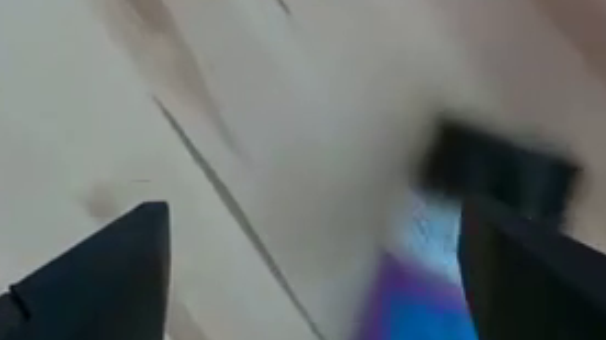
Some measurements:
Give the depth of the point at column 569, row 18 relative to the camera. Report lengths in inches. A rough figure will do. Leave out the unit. 9
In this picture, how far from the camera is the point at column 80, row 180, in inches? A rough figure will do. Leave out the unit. 10
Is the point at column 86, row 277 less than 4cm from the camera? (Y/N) N.
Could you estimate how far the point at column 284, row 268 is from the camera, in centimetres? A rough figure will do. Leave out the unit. 24
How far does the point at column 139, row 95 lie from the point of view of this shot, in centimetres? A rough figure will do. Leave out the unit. 25
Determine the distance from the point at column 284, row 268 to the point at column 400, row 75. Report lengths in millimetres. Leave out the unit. 75
